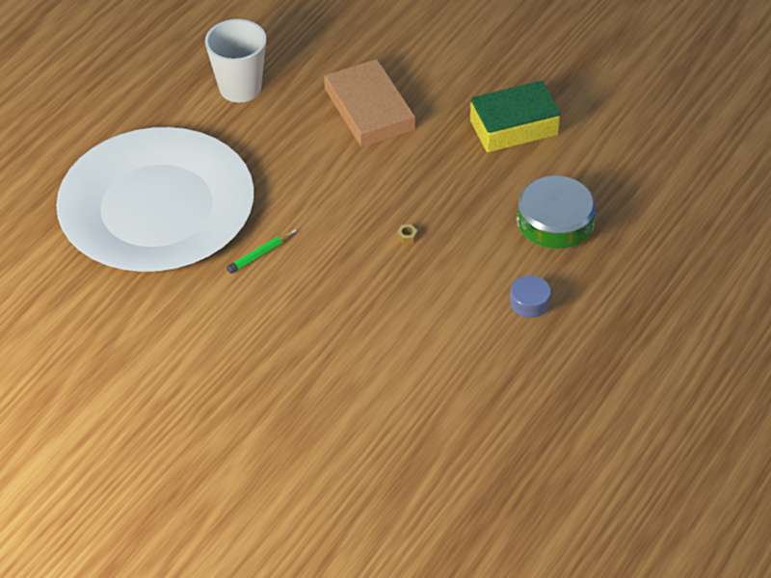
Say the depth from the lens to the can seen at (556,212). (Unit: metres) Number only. 1.93
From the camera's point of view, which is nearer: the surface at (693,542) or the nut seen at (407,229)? surface at (693,542)
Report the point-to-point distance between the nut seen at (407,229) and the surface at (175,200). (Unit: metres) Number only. 0.26
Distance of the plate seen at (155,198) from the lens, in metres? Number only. 1.99
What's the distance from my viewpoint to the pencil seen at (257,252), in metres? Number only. 1.93
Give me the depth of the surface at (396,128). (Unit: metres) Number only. 2.05
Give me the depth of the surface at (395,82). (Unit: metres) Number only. 2.11
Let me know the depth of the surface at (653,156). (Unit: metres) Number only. 2.03
